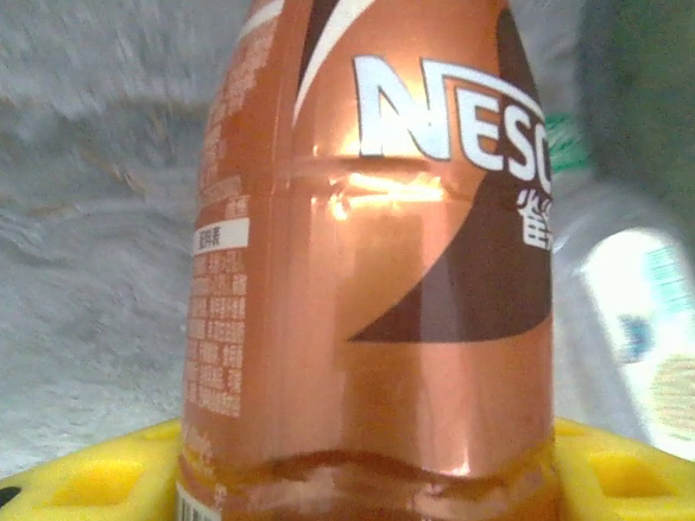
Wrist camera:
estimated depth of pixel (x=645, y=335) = 11.9 cm.
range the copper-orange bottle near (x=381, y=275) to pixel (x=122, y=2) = 16.0 cm.
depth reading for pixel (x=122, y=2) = 16.0 cm.
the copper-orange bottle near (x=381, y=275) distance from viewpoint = 5.7 cm.
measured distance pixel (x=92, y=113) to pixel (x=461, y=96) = 13.8 cm.
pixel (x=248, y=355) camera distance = 5.9 cm.
